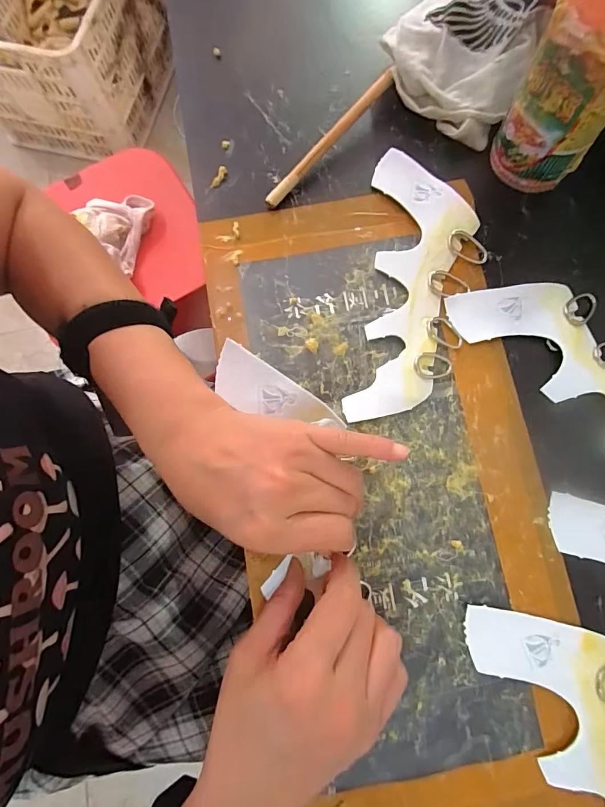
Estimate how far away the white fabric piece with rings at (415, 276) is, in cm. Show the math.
Edge pixels: (396, 148), (358, 422)
Real size ≈ 21.1 cm
Apparent size = sqrt((396 - 358)^2 + (422 - 148)^2) = 277 px
Focal length ≈ 410 px
Depth = focal length * real size / apparent size = 410 * 21.1 / 277 = 31.2 cm
